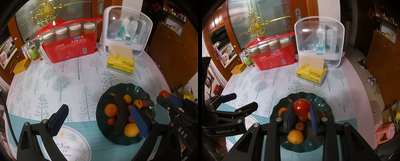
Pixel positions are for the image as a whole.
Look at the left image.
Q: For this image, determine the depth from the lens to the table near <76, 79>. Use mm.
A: ~331 mm
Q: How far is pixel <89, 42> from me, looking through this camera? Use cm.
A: ~34.1 cm
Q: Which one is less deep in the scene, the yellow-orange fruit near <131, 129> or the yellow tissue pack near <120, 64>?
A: The yellow-orange fruit
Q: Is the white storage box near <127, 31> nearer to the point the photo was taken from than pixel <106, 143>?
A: No
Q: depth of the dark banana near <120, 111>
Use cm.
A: ~22.9 cm
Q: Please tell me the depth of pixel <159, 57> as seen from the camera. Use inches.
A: ~52.3 in
